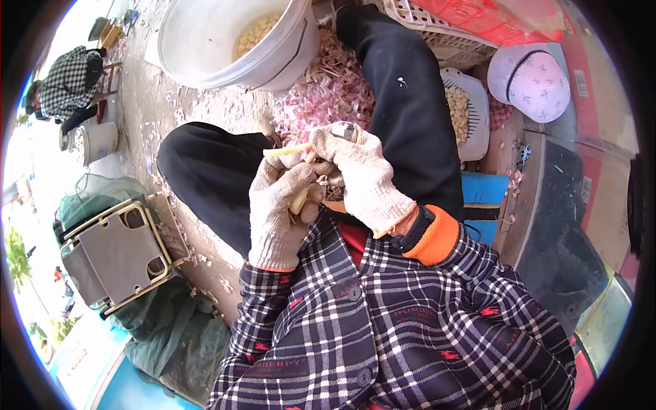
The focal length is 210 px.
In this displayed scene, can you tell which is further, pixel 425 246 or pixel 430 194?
pixel 430 194

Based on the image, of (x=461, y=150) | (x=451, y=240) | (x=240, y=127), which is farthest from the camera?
(x=240, y=127)

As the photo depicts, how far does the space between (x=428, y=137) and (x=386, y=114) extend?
6.9 cm

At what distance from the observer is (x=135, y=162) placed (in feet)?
3.342

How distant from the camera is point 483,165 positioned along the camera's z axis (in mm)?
537

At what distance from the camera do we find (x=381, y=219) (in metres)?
0.217

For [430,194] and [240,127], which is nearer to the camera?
[430,194]

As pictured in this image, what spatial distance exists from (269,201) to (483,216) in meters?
0.547

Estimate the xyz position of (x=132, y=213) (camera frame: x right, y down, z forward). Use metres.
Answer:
(-1.084, 0.034, 0.821)

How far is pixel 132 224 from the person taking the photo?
2.661ft

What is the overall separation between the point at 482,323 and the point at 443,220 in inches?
4.81

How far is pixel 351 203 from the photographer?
0.766 ft

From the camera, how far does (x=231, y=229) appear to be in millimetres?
305

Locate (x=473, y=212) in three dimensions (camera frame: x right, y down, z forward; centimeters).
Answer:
(39.8, 1.2, 45.7)

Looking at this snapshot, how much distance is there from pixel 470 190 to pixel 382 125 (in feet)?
1.082

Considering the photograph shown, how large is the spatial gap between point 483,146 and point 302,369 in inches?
27.84

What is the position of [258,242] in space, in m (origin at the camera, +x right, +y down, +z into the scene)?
(-0.073, 0.039, 0.227)

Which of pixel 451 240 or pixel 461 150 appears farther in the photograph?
pixel 461 150

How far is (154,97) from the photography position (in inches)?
28.62

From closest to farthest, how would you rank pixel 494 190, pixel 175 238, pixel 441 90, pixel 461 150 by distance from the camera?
pixel 441 90 < pixel 494 190 < pixel 461 150 < pixel 175 238

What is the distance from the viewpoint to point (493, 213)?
44.1 centimetres

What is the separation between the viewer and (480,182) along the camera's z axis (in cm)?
41.7

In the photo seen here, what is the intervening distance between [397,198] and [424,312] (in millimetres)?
116
